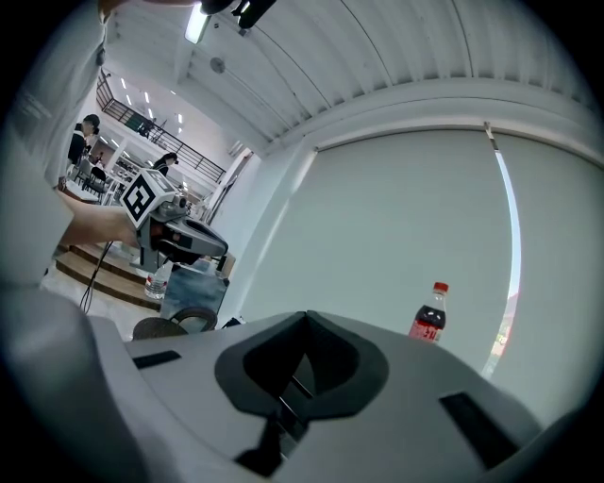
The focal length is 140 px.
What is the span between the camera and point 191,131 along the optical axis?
4028mm

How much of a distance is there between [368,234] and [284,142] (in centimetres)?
191.6

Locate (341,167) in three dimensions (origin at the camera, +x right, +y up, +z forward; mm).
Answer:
(329, 694, 1222)

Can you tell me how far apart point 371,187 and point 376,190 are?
0.05 m

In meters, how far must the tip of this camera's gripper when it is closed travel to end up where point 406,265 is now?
0.73

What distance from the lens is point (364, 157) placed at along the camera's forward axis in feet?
3.56

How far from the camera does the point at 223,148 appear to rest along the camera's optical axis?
16.745 feet

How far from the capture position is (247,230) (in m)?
1.42

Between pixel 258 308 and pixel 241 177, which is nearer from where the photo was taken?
pixel 258 308

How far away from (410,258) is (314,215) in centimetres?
78.9

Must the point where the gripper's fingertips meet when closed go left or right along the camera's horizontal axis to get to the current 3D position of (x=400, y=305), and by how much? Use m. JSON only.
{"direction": "right", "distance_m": 0.459}

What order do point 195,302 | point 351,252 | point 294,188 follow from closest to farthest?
1. point 351,252
2. point 195,302
3. point 294,188

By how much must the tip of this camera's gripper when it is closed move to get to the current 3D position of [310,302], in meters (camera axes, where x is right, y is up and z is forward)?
(0.034, -0.350, 0.791)

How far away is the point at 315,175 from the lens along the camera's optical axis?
4.677ft

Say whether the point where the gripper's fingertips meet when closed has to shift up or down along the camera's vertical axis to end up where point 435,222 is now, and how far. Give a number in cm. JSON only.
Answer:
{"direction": "up", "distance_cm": 15.5}

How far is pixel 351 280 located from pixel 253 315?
976 millimetres

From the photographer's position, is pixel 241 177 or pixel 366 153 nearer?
pixel 366 153

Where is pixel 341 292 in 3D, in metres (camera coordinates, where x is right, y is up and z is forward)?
(0.206, -0.301, 0.793)

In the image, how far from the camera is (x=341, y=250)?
0.90m

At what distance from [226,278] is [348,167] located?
1546 mm

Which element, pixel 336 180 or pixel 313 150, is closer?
pixel 336 180

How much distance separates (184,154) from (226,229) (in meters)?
5.66

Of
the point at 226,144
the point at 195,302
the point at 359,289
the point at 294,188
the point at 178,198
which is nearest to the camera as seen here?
the point at 178,198

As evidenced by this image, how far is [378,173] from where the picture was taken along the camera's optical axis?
933 mm

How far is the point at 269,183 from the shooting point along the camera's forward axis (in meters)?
1.59

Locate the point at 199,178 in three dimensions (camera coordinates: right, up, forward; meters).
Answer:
(-4.447, 2.630, 4.849)

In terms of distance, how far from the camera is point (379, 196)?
865 mm
